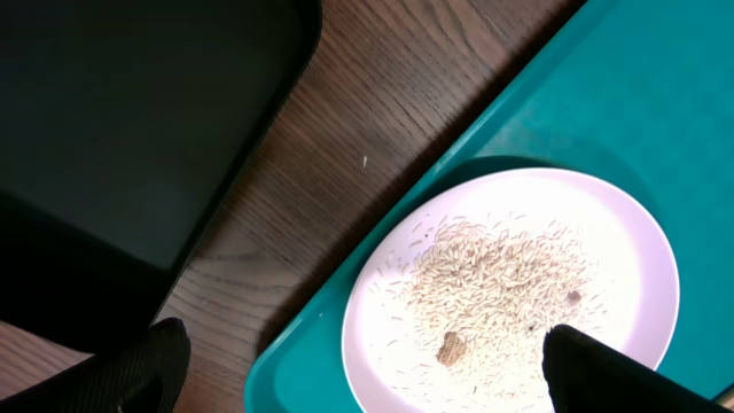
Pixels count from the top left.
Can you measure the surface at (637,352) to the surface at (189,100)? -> The 3D distance between the surface at (637,352) and the surface at (189,100) comes to 28.0 cm.
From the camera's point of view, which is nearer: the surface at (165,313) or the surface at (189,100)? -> Looking at the surface at (165,313) and the surface at (189,100), the camera sits closer to the surface at (189,100).
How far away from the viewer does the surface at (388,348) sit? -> The distance between the lens and the surface at (388,348) is 20.7 cm.
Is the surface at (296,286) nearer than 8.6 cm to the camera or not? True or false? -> False.
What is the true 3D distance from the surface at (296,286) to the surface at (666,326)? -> The distance separating the surface at (296,286) and the surface at (666,326) is roughly 20.8 cm.
